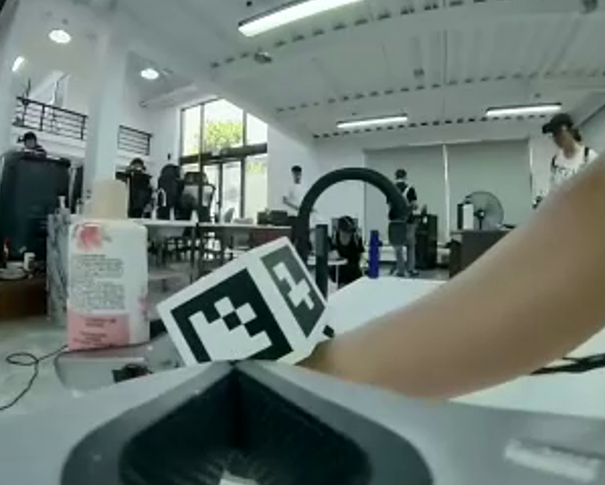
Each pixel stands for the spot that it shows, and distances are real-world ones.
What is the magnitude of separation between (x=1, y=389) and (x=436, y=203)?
5944mm

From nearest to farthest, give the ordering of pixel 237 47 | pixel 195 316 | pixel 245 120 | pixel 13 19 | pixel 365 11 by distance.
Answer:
pixel 195 316 → pixel 13 19 → pixel 365 11 → pixel 237 47 → pixel 245 120

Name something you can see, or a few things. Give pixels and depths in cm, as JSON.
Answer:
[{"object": "bottle", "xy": [104, 283], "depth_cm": 19.3}]

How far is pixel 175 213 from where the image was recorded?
3463 millimetres

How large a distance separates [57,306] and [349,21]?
381.4 cm

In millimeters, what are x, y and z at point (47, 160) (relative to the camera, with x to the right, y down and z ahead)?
(-2117, -685, 1929)

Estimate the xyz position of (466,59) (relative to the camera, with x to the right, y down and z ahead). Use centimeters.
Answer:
(224.4, -227.6, 354.9)

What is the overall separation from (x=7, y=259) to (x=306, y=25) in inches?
144.68

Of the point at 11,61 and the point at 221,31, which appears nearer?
the point at 11,61

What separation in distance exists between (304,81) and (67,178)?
3477 millimetres

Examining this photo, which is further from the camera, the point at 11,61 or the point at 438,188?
the point at 438,188

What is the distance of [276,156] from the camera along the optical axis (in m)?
5.149

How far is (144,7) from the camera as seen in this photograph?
7.281ft

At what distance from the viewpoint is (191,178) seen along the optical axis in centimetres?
367.5

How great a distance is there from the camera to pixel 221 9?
246.8 cm

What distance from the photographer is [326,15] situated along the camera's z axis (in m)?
2.717

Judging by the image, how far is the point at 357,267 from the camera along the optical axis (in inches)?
136.47

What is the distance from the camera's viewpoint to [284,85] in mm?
4257
